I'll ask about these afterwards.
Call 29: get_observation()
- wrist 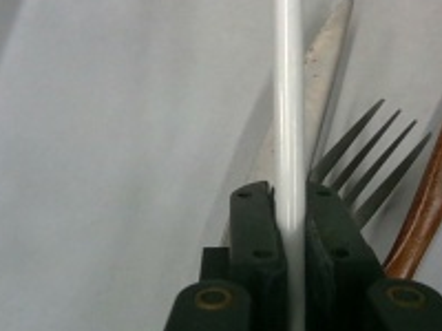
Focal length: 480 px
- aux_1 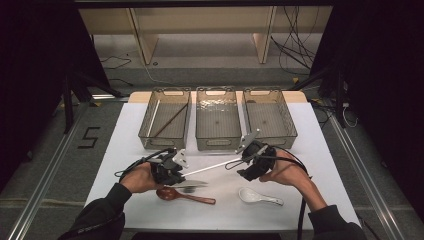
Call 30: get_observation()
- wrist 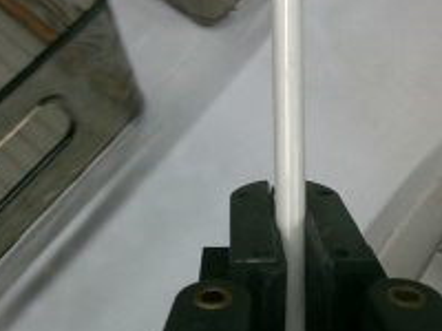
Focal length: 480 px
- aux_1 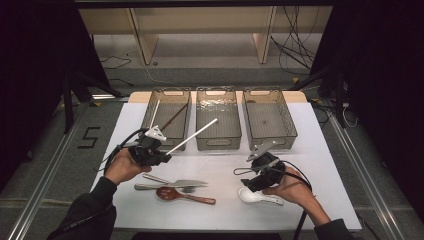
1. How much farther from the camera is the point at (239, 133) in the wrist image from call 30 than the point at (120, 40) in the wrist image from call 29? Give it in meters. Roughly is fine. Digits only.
0.05
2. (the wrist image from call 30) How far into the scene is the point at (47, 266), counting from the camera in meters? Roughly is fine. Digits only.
0.20
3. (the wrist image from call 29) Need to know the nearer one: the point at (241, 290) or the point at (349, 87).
point at (241, 290)
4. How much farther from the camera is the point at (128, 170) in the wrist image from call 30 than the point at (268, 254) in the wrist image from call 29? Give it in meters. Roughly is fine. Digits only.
0.13
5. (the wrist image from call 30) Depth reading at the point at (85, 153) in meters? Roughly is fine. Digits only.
0.20
